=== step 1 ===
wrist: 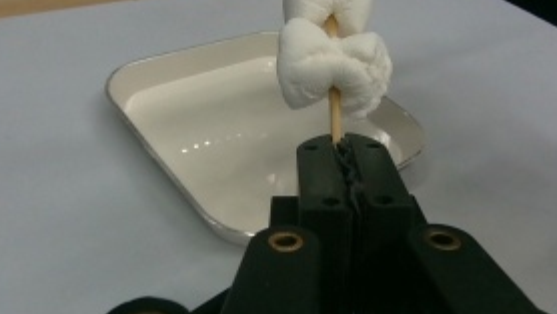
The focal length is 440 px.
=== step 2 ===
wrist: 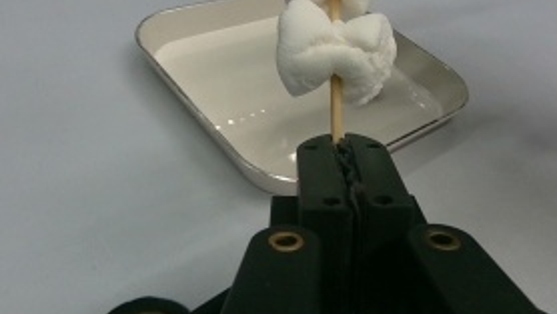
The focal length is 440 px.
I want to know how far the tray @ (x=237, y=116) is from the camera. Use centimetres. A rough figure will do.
23cm.
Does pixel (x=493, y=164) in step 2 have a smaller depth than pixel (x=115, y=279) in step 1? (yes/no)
No.
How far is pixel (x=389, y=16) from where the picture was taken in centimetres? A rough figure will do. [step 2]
33cm.
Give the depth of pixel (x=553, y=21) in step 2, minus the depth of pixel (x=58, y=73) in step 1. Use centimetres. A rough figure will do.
9cm.
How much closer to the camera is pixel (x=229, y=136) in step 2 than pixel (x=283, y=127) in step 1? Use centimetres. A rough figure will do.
5cm.
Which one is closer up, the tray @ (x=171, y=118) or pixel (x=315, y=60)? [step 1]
Pixel (x=315, y=60).
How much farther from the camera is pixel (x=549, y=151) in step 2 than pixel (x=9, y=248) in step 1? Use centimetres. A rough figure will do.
6cm.
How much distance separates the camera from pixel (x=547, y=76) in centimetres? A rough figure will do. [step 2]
30cm.
